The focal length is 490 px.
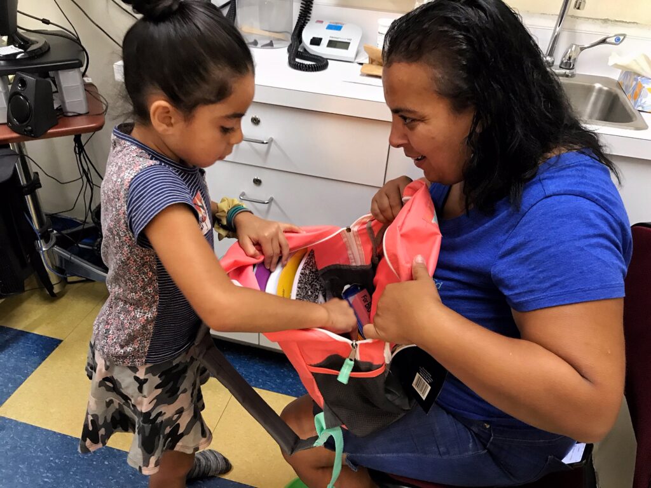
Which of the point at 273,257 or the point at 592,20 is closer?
the point at 273,257

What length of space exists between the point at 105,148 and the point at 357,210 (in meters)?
1.35

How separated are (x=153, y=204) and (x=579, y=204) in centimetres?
60

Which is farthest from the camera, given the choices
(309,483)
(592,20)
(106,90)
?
(106,90)

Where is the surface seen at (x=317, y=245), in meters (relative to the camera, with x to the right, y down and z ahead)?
(-0.02, 0.00, 1.00)

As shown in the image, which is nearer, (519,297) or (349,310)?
(519,297)

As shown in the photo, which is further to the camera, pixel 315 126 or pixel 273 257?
pixel 315 126

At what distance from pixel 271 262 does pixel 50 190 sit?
190 cm

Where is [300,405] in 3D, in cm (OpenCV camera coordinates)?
(-6, 37, 112)

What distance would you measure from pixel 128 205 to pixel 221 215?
33cm

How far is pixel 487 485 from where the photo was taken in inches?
33.5

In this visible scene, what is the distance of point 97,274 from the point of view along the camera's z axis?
6.18 ft

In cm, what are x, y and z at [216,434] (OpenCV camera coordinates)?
(-35, 61, 156)

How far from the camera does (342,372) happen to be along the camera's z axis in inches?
30.6

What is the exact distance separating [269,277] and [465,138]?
1.39 ft

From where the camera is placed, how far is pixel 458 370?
26.9 inches

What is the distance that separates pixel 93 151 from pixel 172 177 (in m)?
1.68

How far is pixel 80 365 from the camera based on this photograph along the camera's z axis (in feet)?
5.75

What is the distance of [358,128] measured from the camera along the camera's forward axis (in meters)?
1.32

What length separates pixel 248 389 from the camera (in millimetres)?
1002

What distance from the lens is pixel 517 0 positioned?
5.32ft

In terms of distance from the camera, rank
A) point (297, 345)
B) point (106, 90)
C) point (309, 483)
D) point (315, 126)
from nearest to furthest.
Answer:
point (297, 345), point (309, 483), point (315, 126), point (106, 90)

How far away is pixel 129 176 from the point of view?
770 millimetres
